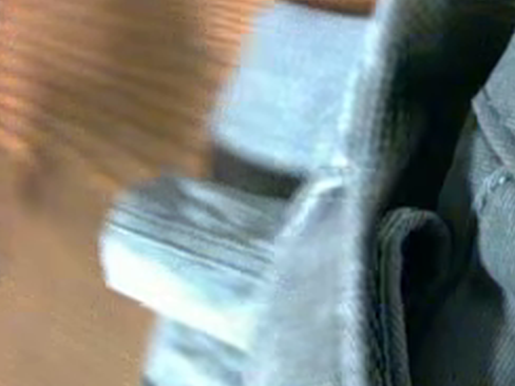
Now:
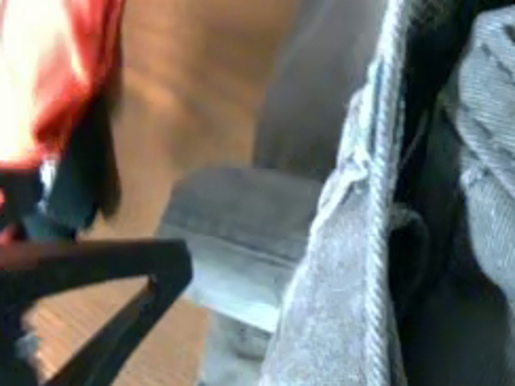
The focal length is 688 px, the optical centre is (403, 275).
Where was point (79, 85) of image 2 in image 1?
out of view
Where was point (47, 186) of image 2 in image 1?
out of view
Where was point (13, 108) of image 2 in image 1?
out of view
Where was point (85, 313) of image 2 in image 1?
out of view
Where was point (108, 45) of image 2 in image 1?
out of view
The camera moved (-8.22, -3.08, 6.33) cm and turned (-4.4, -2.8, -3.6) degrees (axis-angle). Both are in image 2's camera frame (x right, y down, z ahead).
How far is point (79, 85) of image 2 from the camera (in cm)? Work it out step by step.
Match in image 1: out of view, so can't triangulate
Depth ≈ 33.5 cm
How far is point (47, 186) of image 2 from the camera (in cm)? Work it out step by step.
Match in image 1: out of view, so can't triangulate
Depth ≈ 33.3 cm
